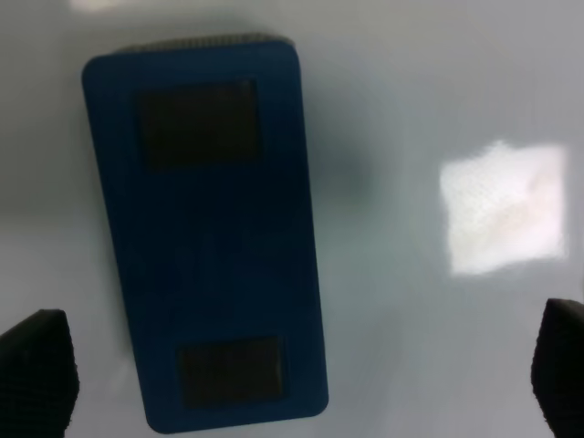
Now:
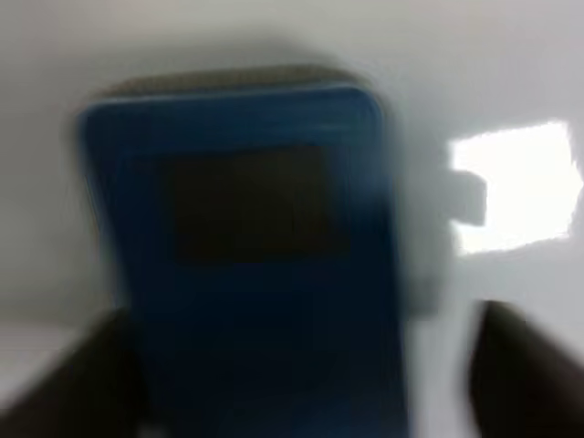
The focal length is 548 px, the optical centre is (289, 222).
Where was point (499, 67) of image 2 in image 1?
[425, 49]
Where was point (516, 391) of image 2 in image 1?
on the gripper
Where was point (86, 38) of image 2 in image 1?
[135, 29]
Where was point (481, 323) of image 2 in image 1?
on the gripper
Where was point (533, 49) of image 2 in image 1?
[448, 36]
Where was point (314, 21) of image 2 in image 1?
[294, 17]
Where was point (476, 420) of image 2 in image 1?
on the gripper
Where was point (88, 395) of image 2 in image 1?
on the gripper
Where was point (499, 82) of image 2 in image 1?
[425, 60]
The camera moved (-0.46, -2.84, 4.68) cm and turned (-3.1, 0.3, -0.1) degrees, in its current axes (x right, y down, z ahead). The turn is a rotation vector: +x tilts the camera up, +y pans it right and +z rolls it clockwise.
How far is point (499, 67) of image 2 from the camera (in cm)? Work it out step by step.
In image 1: (425, 49)
Lens distortion: small
Without the rotation = (425, 49) rotated by (3.1, -0.3, 0.1) degrees = (425, 16)
Parallax in x = 425 - 499 = -74 px
Pixels from centre = 425 - 289 = 136 px
Depth = (focal length · move right - pixels from centre · move ahead) / parallax = (548 · (-0.46) - 136 · 4.68) / (-74) = (-252.08 - 636.48) / (-74) = -888.56 / (-74) = 12.0 cm
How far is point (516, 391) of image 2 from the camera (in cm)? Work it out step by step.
In image 1: it moves with the camera, so can't triangulate
Estimated depth ≈ 8.9 cm
